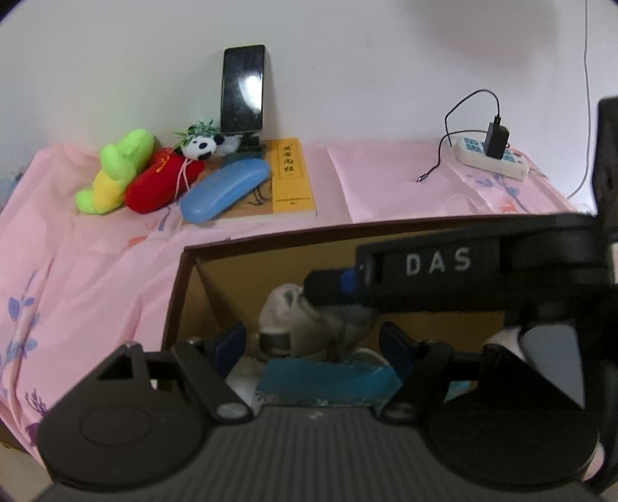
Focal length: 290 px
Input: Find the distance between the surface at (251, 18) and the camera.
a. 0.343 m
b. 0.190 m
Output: a. 0.343 m
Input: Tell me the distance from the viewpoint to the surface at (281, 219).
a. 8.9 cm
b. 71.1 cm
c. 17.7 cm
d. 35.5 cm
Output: d. 35.5 cm
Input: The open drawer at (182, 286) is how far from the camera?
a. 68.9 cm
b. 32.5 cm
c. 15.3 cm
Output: c. 15.3 cm
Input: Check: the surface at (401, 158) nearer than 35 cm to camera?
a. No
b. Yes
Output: a. No
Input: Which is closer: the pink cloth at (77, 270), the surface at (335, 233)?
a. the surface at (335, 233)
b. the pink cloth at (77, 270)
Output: a. the surface at (335, 233)
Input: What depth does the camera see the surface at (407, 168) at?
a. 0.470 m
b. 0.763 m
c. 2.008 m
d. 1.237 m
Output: a. 0.470 m
